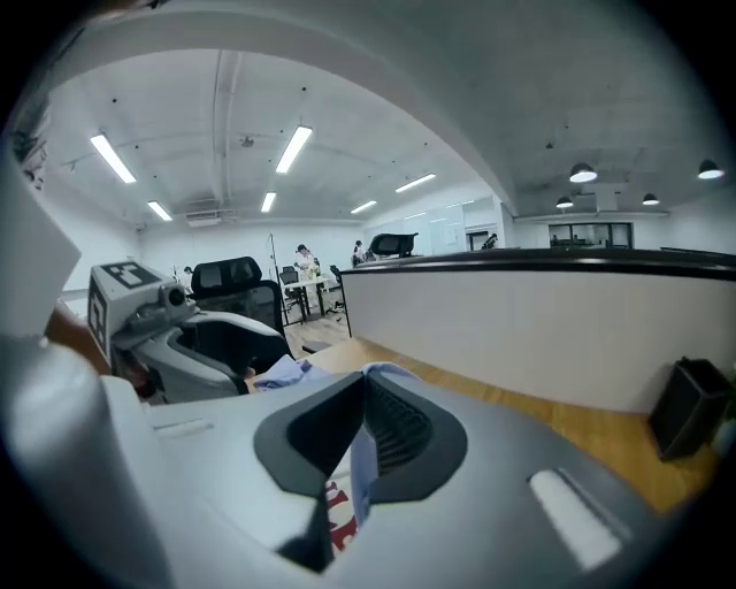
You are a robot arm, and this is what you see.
Input: I need the actual distance from the point at <446, 368> to the point at <270, 353>, not the on-screen one. Measure in m. Roughly is fine.
Output: 0.4
Input: Give the depth of the point at <291, 316> relative to the camera. Measure in m. Roughly is fine.
Output: 3.7
Input: how far away is the point at <289, 236> from the camera in this shot
Measure in m. Roughly is fine.
Output: 5.4
Input: From where this photo was taken, how far away is the point at <446, 368> (m)? Roughly is fine.
Output: 0.4
